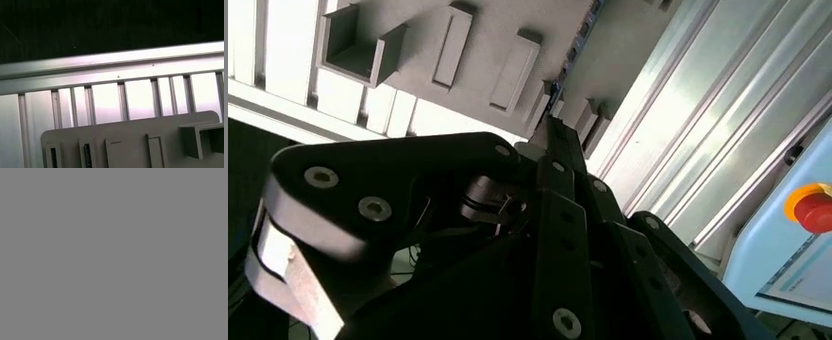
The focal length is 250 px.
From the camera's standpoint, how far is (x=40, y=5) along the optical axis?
110.9cm

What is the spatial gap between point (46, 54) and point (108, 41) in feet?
0.910

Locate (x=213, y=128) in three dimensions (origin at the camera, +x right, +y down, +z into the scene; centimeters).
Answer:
(10.4, 4.6, 25.9)

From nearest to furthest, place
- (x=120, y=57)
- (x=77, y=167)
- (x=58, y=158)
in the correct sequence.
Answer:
(x=58, y=158) < (x=77, y=167) < (x=120, y=57)

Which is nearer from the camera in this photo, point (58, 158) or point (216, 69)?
point (58, 158)

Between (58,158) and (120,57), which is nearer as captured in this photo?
(58,158)

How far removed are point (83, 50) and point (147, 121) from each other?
2.719 ft

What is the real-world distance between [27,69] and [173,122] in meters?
0.181

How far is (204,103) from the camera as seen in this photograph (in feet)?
0.989

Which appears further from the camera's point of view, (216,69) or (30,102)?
(216,69)

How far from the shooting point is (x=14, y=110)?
11.01 inches

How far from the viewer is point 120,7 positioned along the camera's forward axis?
113.5cm

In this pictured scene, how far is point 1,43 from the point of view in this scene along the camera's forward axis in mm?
1060

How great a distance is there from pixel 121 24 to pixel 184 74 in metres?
0.848

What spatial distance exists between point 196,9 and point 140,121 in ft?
3.300

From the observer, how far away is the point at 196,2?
3.813 ft

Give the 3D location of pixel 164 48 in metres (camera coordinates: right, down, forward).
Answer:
(0.062, -0.042, 0.308)

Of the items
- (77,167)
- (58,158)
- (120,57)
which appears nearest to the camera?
(58,158)

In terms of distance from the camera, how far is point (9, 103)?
0.280 metres

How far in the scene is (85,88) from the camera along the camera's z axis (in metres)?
0.297

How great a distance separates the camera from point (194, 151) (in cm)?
25.8

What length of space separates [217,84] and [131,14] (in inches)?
34.50

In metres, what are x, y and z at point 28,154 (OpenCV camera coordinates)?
(-0.097, 0.081, 0.273)
